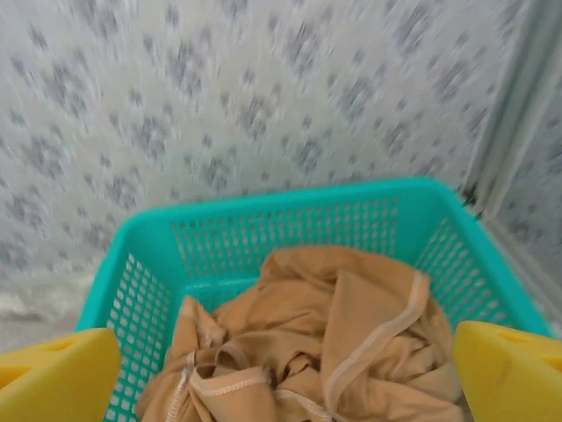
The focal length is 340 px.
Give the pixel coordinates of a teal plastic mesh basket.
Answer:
(263, 220)

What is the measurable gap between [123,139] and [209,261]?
0.165 m

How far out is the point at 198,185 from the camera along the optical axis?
0.426 metres

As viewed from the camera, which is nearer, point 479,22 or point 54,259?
point 479,22

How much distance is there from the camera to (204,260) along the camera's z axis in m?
0.401

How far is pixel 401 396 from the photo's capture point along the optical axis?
0.243 m

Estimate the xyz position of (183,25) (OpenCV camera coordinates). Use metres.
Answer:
(-0.088, -0.168, 0.306)

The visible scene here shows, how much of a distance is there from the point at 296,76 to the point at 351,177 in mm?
163

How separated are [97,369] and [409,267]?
1.091ft

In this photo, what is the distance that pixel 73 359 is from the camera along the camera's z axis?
7.6 centimetres

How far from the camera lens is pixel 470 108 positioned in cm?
42.6

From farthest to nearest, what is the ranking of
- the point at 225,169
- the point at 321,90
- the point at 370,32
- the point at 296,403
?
1. the point at 225,169
2. the point at 321,90
3. the point at 370,32
4. the point at 296,403

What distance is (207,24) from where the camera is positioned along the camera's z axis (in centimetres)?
30.9

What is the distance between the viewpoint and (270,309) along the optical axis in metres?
0.350

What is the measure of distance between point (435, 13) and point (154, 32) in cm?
27.3

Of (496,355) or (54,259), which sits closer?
(496,355)

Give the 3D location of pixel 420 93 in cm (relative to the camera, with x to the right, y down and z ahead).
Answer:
(16.1, -13.7, 39.8)

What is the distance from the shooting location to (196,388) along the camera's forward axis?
256mm
